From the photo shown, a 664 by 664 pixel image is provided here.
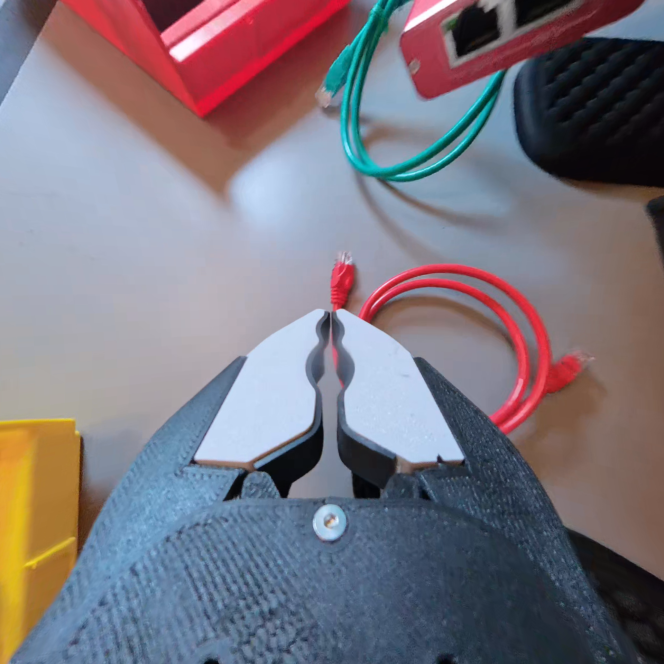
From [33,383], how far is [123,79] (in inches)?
10.30

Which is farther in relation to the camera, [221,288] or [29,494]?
[221,288]

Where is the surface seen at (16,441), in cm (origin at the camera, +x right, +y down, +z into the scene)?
(-15.1, 5.2, 13.3)

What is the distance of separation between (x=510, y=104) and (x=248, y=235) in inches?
9.85

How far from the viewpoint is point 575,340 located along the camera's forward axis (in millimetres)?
197

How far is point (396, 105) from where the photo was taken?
0.784ft

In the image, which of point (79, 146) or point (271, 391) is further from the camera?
point (79, 146)

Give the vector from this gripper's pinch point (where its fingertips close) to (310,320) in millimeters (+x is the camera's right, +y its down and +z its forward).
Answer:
(-9, 4, -28)

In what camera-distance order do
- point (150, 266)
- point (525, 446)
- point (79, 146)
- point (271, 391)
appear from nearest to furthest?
point (271, 391), point (525, 446), point (150, 266), point (79, 146)

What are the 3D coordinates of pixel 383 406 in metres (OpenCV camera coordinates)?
(0.014, 0.021, 0.078)

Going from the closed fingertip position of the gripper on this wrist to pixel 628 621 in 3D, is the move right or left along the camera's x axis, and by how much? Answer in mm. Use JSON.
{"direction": "right", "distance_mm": 155}

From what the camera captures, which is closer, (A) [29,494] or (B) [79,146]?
(A) [29,494]

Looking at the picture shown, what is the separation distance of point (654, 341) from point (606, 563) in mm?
150

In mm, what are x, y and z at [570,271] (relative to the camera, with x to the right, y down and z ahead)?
(178, -45, 208)

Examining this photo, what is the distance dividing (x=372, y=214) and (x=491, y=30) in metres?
0.139

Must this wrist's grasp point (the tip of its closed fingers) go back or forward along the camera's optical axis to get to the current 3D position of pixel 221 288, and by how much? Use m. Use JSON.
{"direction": "forward", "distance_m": 0.060}

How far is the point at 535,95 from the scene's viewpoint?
0.221m

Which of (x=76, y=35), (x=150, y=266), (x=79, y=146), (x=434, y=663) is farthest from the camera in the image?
(x=76, y=35)

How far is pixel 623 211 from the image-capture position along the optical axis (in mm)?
218

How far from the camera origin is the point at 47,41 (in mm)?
251

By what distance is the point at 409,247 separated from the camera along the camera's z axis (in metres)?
0.212

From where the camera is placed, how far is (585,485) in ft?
0.581

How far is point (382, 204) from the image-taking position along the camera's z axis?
220 millimetres

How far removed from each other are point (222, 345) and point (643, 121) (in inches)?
14.02

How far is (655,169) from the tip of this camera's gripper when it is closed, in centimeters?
27.9

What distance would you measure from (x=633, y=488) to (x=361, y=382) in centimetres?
22.0

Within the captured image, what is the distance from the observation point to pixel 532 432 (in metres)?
0.184
